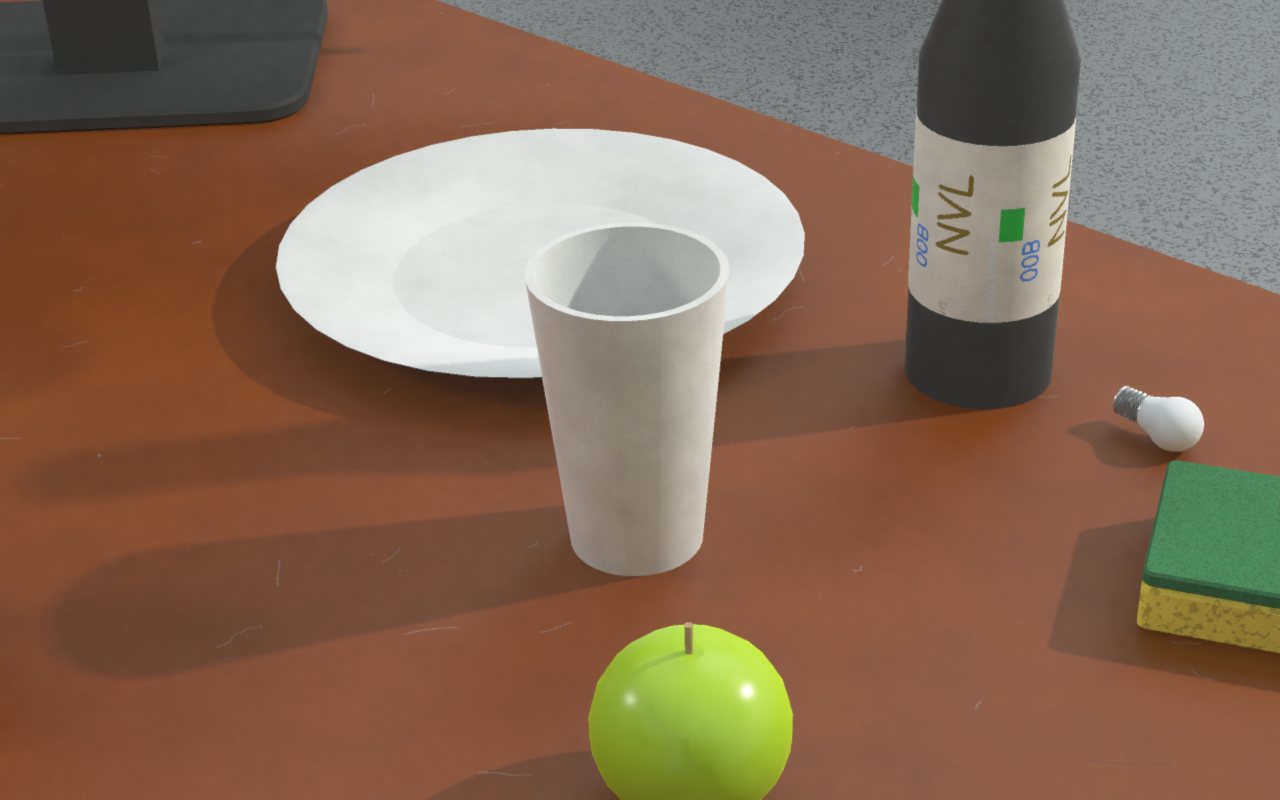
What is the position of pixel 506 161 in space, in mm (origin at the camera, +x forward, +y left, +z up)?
(990, 65, 115)

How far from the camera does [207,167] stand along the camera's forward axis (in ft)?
3.368

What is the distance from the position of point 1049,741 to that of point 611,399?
0.180 metres

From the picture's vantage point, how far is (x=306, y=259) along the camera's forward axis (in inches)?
35.64

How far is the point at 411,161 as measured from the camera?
0.983m

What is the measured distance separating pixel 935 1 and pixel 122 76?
87.45 inches

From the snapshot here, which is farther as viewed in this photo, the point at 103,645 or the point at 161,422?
the point at 161,422

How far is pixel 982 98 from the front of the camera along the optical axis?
0.747 metres

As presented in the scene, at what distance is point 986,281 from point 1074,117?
0.070 m

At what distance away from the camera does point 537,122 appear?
106.1cm

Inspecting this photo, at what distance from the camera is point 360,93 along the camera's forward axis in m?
1.099

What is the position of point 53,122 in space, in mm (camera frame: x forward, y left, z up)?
(1063, 304, 144)

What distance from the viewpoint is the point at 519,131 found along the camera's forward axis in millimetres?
1005

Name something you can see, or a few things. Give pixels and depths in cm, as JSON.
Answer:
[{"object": "cup", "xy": [631, 386], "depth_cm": 67.9}]

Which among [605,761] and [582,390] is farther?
[582,390]

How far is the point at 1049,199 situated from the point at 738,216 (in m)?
0.196

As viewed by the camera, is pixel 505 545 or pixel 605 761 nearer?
pixel 605 761

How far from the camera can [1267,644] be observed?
2.234ft
